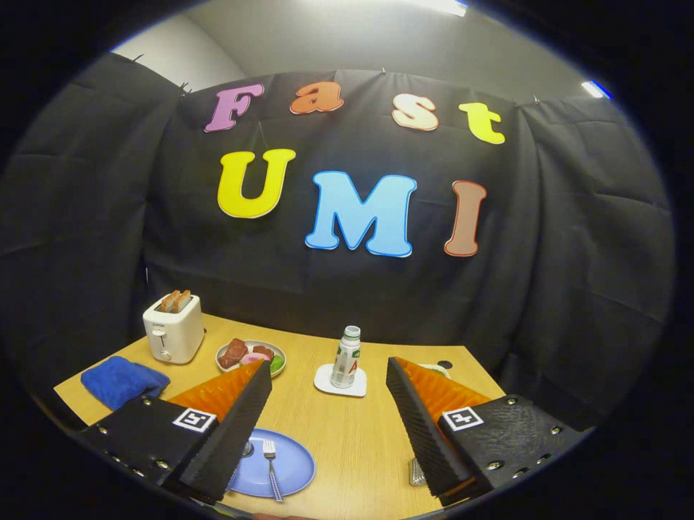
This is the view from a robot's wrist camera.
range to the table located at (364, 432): 38.0 centimeters.
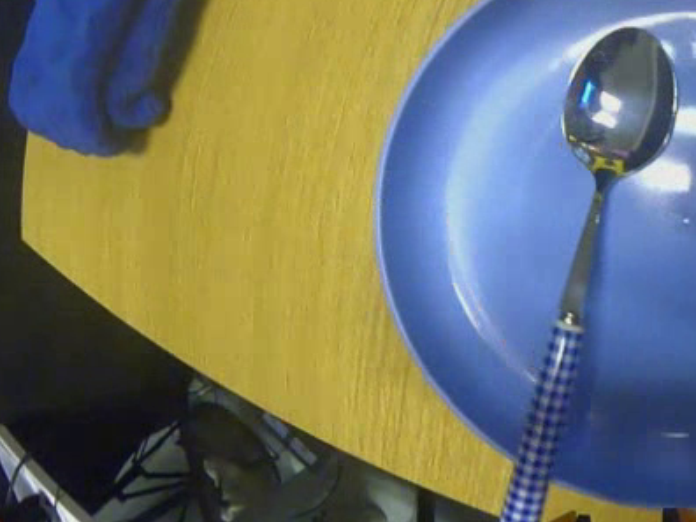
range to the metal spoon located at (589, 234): 18.2 centimeters.
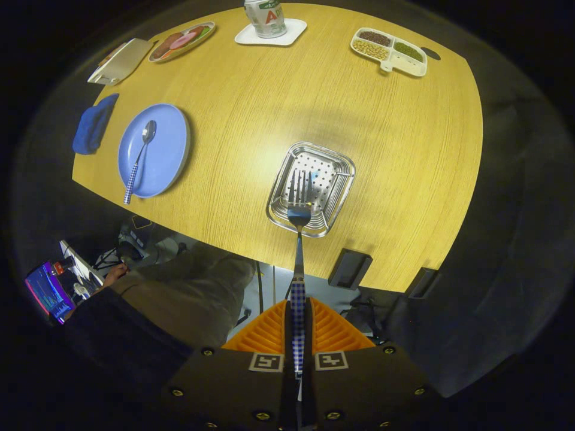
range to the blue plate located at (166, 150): 31.0 centimeters.
